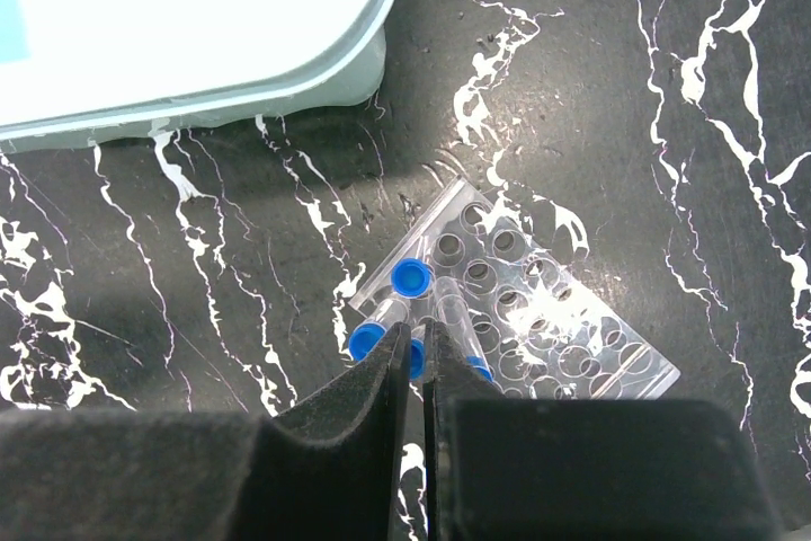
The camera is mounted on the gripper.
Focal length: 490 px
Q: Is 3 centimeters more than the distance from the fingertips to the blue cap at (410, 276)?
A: yes
